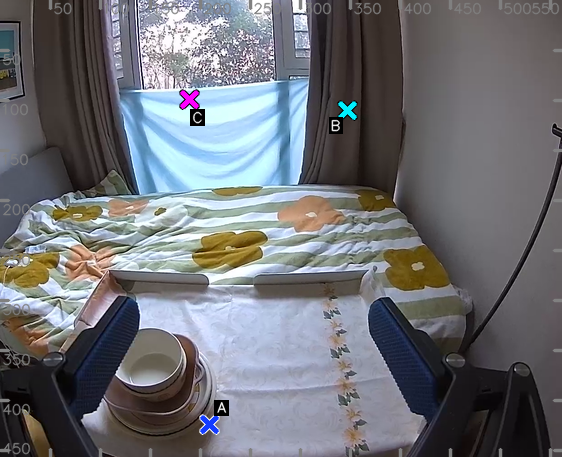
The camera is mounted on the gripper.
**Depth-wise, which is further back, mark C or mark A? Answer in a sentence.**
Of mark C and mark A, the camera is farther from mark C.

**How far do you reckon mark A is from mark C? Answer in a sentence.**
As the crow flies, mark A to mark C is 5.5 ft.

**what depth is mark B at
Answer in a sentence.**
From the look of it, mark B is 4.9 ft from the camera.

